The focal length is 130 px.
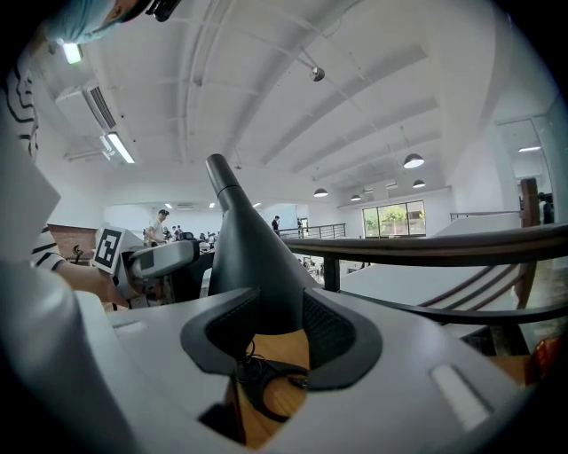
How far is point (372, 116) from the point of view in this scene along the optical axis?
2435 millimetres

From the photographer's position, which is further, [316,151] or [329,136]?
[316,151]

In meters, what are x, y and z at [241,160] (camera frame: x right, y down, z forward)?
(-1.415, -2.251, 4.491)

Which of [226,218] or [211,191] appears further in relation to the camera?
[211,191]

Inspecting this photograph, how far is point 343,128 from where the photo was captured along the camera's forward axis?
307.9cm

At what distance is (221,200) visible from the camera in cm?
17.9

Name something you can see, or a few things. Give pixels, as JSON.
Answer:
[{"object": "black cable", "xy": [267, 391]}]

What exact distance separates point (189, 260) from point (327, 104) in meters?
3.764

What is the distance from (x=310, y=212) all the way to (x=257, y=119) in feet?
13.596

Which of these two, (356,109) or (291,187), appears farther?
(291,187)

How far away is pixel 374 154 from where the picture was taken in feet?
12.701

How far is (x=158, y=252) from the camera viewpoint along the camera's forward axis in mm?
124

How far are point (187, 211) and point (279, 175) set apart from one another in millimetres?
3981

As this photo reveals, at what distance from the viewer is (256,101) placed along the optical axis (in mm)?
2162

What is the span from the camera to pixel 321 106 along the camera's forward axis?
249.3 cm

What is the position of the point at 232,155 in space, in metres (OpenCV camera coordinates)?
(-1.564, -2.203, 3.965)

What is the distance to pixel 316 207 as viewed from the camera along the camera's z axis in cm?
593.0

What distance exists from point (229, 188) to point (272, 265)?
0.420 feet
